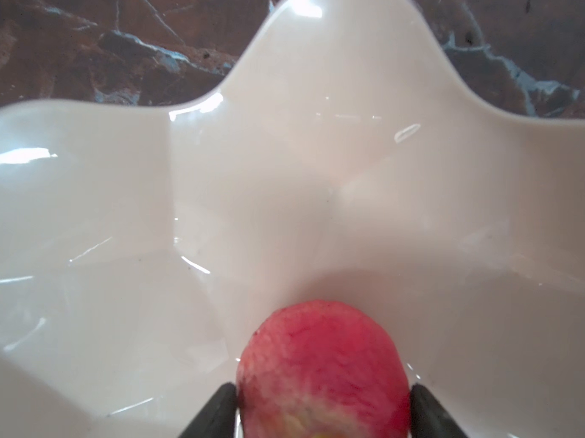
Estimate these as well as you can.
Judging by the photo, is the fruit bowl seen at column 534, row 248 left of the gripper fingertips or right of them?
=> Right.
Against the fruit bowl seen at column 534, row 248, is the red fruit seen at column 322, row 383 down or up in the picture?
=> Down.
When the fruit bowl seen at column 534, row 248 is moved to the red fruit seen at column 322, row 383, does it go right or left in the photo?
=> Left.
